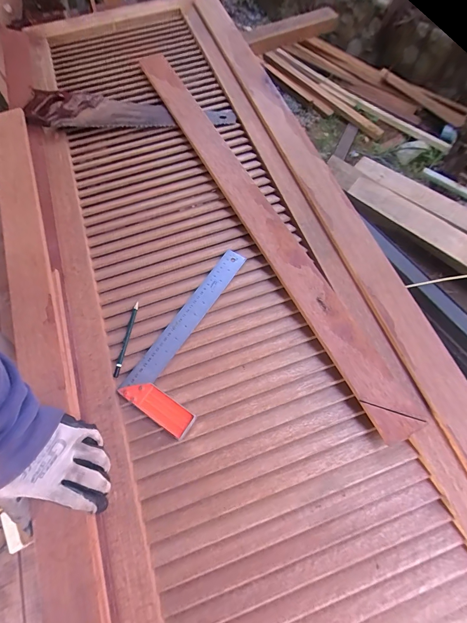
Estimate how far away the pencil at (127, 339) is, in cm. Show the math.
Edges: (137, 301), (115, 378)
Actual span across the line of sight ≈ 13.1 cm
Span in pixels = √((137 - 115)² + (378 - 301)²) = 80 px
Focal length ≈ 300 px
Distance = focal length · actual span / span in pixels = 300 · 13.1 / 80 = 49.1 cm
